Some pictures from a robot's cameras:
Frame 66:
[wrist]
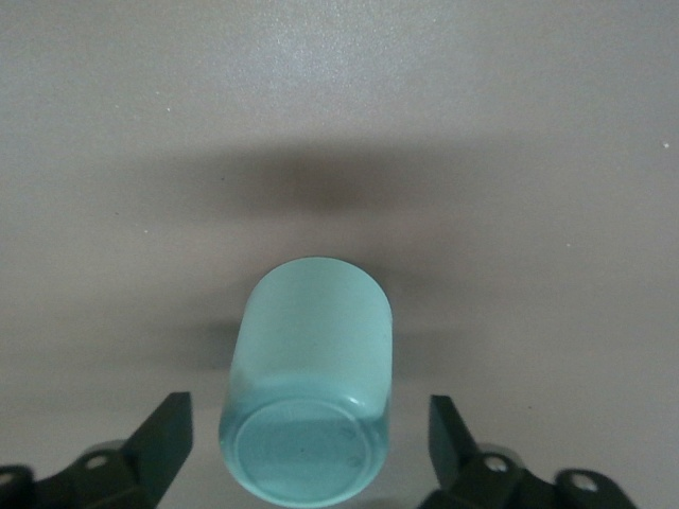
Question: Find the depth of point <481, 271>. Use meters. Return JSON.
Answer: {"estimate_m": 0.199}

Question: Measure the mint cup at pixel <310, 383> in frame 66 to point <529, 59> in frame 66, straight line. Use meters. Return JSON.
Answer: {"estimate_m": 0.154}

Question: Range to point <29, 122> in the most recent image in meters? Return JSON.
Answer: {"estimate_m": 0.175}

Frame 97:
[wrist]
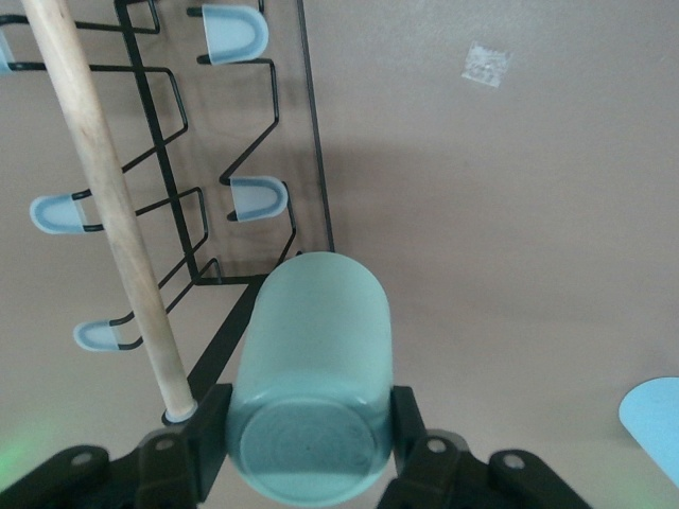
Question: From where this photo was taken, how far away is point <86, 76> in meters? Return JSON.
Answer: {"estimate_m": 0.157}

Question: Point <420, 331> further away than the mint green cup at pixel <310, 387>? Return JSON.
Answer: {"estimate": true}

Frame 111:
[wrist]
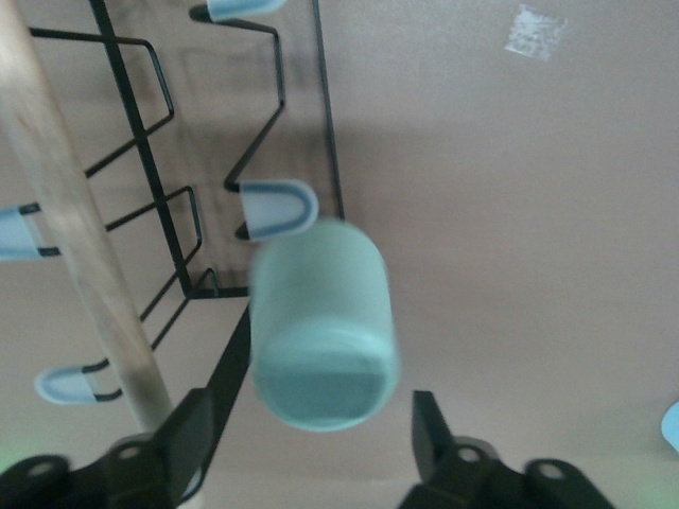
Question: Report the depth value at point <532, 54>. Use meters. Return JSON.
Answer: {"estimate_m": 0.245}

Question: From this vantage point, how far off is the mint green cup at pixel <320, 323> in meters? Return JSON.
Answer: {"estimate_m": 0.167}

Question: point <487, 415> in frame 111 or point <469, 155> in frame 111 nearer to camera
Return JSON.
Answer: {"estimate": "point <469, 155> in frame 111"}

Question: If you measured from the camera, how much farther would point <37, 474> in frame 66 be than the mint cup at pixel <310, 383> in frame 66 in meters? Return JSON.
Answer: {"estimate_m": 0.116}

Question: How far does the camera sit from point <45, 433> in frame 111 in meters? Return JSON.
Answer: {"estimate_m": 0.412}

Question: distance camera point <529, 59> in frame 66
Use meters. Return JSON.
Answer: {"estimate_m": 0.168}

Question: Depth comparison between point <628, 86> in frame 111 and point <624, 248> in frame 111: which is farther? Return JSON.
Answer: {"estimate": "point <624, 248> in frame 111"}

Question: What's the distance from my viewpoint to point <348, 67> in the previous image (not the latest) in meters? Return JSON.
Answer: {"estimate_m": 0.298}

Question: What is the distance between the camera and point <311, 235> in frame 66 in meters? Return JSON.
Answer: {"estimate_m": 0.193}

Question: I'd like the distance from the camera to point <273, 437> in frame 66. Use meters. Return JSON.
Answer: {"estimate_m": 0.128}

